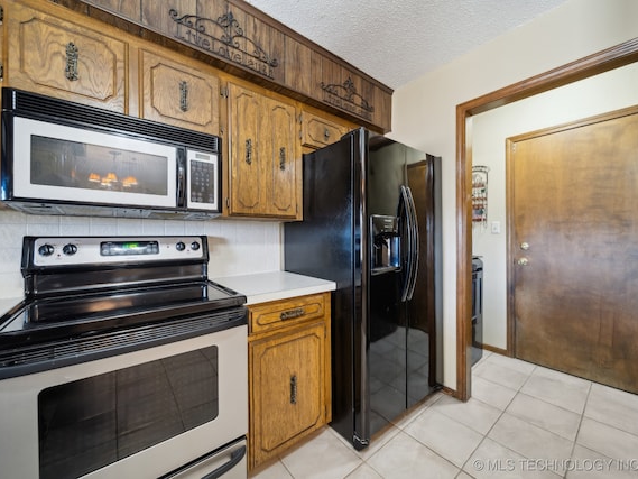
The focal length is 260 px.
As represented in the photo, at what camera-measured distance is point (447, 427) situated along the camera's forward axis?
163 cm

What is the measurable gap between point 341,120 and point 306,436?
86.0 inches

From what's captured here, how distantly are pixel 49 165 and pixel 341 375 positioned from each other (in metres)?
1.69

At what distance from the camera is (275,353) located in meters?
1.33

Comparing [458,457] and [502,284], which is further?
[502,284]

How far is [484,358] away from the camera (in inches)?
102

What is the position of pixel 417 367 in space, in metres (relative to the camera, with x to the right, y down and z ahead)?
(0.68, 0.88, 1.79)

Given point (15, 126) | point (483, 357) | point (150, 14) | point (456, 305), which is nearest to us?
point (15, 126)

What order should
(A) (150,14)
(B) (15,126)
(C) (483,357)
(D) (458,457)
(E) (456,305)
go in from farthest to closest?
(C) (483,357) → (E) (456,305) → (D) (458,457) → (A) (150,14) → (B) (15,126)

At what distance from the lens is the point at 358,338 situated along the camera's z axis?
57.2 inches

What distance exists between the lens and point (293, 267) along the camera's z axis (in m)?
1.94

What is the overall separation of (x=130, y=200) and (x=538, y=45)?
240 cm

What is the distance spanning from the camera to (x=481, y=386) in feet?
6.82

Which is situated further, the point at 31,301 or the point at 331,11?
the point at 331,11

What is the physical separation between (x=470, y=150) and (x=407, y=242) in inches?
36.2

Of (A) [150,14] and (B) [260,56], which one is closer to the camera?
(A) [150,14]

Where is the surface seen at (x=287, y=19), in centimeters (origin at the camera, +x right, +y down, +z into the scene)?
(-19, -133, 157)

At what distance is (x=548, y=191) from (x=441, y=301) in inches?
58.8

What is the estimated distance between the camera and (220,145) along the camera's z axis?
1.39 metres

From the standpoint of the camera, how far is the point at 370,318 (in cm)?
146

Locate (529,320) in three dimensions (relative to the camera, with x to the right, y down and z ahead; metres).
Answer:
(1.98, 0.76, 2.45)

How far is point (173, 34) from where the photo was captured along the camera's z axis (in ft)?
4.11

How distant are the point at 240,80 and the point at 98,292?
1356 mm
